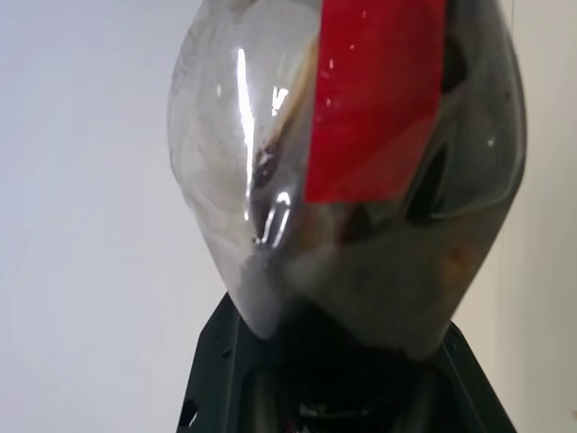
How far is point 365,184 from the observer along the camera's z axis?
5.5 centimetres

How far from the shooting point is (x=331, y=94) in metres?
0.049

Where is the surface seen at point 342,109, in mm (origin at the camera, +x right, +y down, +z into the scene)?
(7, -14, 49)

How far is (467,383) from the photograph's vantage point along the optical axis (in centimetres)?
6.5

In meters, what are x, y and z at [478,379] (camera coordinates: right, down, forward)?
(0.034, 0.029, 0.066)

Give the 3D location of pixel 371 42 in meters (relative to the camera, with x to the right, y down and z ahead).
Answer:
(0.010, -0.021, 0.044)

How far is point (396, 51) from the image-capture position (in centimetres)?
4.4

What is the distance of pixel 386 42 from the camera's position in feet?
0.143

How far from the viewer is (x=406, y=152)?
52 millimetres

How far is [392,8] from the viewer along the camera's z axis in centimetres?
4.2

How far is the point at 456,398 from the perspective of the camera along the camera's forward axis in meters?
0.062

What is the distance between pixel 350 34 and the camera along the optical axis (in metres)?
0.045
